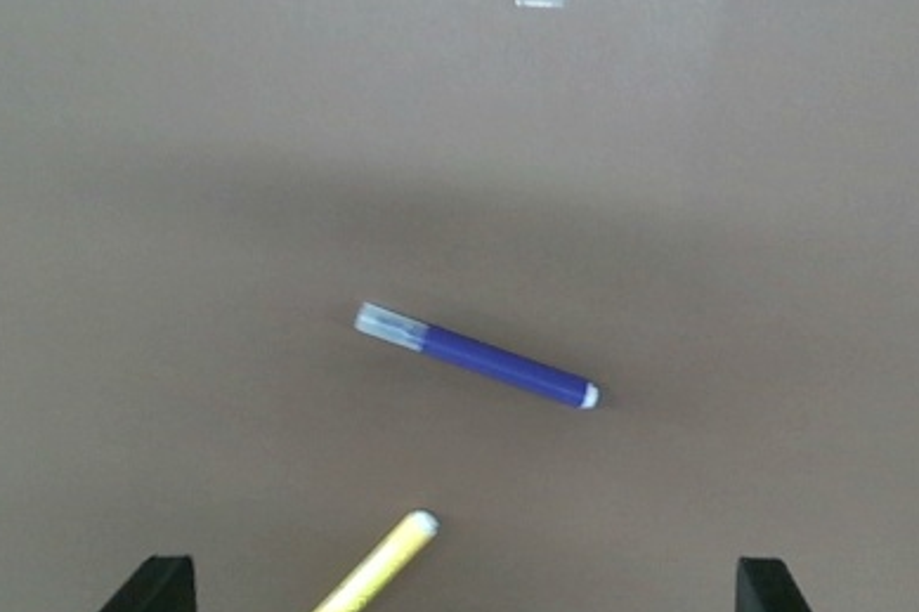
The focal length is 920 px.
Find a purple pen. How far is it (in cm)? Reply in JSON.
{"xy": [379, 322], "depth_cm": 48.8}
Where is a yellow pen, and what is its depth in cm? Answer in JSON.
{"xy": [414, 530], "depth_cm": 50.5}
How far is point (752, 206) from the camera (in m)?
0.480
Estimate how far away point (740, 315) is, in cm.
49.3
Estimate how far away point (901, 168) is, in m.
0.477
